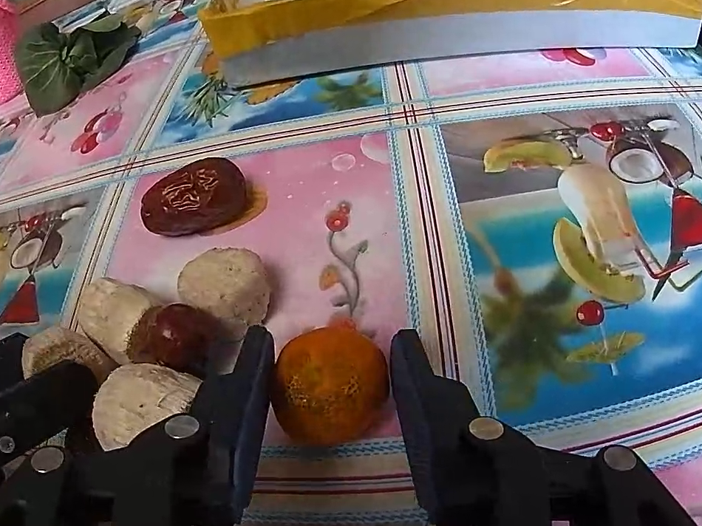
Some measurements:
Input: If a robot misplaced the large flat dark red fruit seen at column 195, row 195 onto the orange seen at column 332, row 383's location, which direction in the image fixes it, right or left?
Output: left
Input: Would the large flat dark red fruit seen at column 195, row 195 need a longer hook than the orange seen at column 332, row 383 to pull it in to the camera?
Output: yes
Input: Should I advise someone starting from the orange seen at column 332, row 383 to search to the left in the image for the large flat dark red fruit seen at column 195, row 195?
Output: yes
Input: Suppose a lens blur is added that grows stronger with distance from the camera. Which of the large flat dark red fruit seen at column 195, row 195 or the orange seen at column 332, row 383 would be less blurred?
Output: the orange
